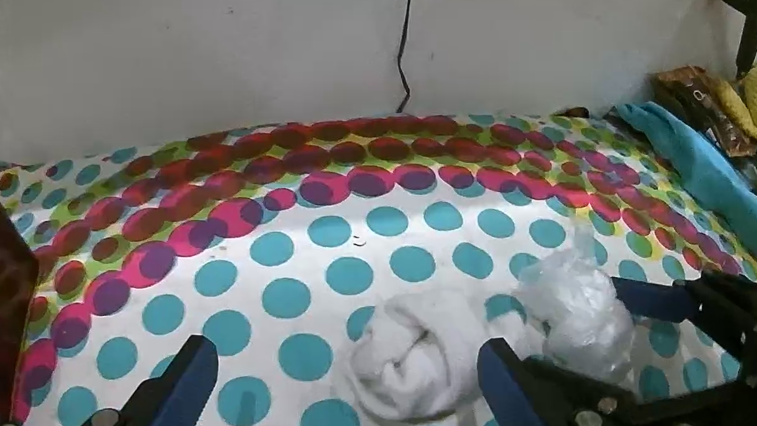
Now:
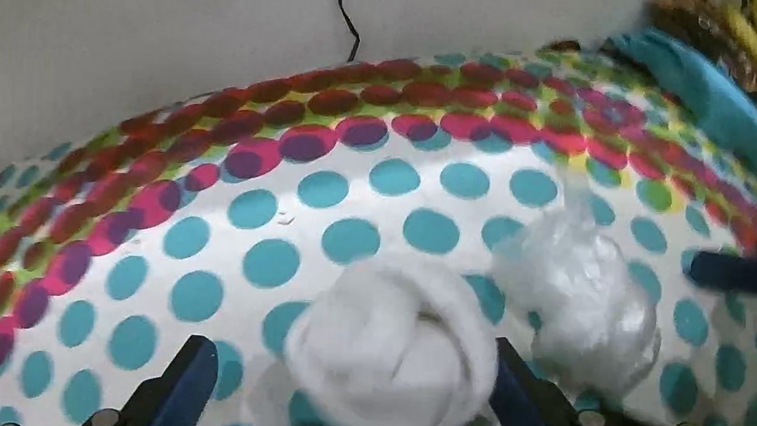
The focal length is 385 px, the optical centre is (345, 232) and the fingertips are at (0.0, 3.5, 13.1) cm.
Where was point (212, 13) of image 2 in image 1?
[289, 55]
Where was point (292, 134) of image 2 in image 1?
[357, 173]
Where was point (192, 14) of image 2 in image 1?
[271, 53]
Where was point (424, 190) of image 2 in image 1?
[466, 228]
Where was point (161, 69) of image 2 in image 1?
[234, 96]
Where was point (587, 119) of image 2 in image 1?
[591, 179]
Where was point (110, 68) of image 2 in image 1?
[186, 87]
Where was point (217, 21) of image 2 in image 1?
[292, 62]
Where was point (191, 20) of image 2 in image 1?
[269, 57]
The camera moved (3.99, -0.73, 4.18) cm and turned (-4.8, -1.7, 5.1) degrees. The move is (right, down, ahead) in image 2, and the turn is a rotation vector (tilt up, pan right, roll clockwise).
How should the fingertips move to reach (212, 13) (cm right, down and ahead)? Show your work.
Same point in image 1: (289, 55)
Lens distortion: too large to triangulate
Depth ≈ 20.9 cm
Right of the camera ≈ -8.6 cm
Down from the camera ≈ -14.1 cm
Offset = (right, down, depth) − fingertips = (-8.6, -14.1, 20.9) − (0.0, 3.5, 13.1) = (-8.6, -17.6, 7.8) cm
Between the fingers? no
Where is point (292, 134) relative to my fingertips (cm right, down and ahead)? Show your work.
Same point in image 1: (357, 173)
Lens distortion: small
Without the rotation = (357, 173) rotated by (4.8, 1.7, -5.1) degrees = (362, 138)
Disparity in x = 362 − 292 = 70 px
Pixels from centre = 362 − 345 = 17 px
Depth = (focal length × move right − pixels from centre × move ahead) ÷ disparity = (385 × 3.99 − 17 × 4.18) ÷ 70 = (1536.15 − 71.06) ÷ 70 = 1465.09 ÷ 70 = 20.9 cm
Right of the camera ≈ -3.0 cm
Down from the camera ≈ -5.5 cm
Offset = (right, down, depth) − fingertips = (-3.0, -5.5, 20.9) − (0.0, 3.5, 13.1) = (-3.0, -9.0, 7.8) cm
Between the fingers? no
